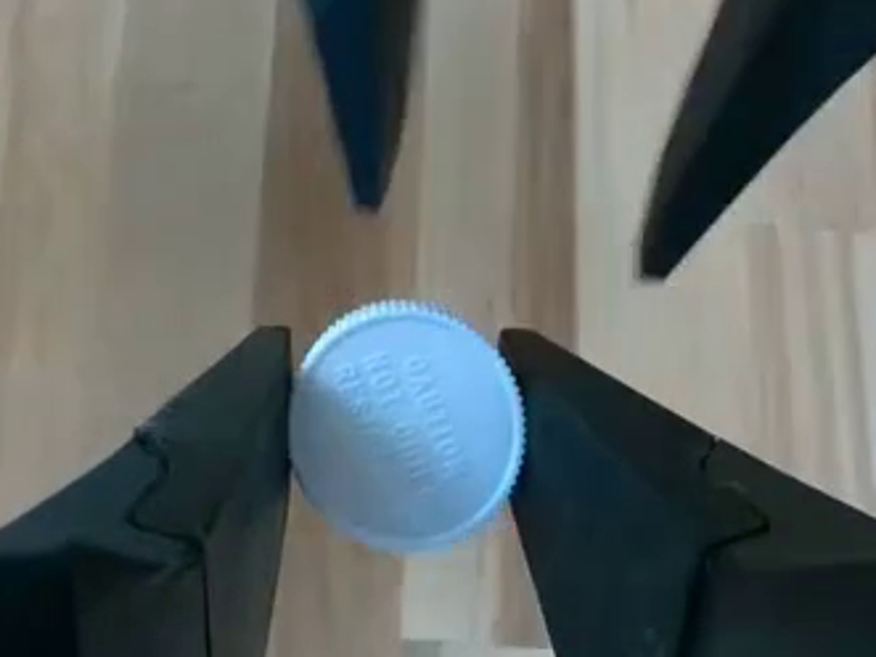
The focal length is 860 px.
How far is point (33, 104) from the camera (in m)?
0.241
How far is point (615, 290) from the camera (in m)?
0.233
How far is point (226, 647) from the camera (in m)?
0.064
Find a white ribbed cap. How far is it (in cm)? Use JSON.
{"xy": [406, 404], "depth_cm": 9.3}
